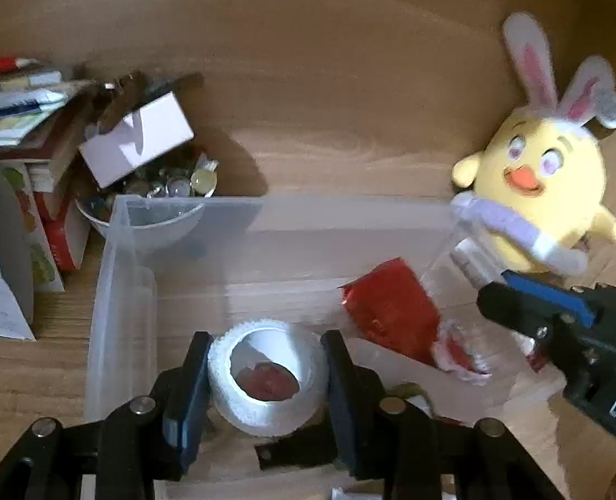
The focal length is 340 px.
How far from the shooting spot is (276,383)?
4.14 inches

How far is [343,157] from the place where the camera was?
1.096 feet

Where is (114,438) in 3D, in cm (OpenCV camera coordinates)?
(-4.2, 4.3, 5.8)

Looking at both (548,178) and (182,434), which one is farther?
(548,178)

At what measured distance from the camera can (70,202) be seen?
0.186 meters

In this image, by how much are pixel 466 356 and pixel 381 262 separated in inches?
4.06

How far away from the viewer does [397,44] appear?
261mm

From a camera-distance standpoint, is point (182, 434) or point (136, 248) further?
point (136, 248)

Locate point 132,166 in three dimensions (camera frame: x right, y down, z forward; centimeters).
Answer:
(-11.2, -5.5, 19.3)

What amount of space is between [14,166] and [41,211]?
3.8 centimetres

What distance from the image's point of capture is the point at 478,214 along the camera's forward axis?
30.7 centimetres

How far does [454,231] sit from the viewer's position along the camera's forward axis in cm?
27.0

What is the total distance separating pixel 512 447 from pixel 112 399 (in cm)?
13.4

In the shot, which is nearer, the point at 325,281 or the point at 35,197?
the point at 35,197

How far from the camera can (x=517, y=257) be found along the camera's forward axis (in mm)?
298

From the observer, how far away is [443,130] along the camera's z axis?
1.123 ft

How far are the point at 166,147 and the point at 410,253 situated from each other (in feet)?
0.676

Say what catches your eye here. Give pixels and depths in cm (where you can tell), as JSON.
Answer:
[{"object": "white gauze roll", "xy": [266, 388], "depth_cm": 10.2}, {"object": "red packet", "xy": [391, 313], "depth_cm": 22.6}, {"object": "clear plastic bin", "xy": [120, 319]}]
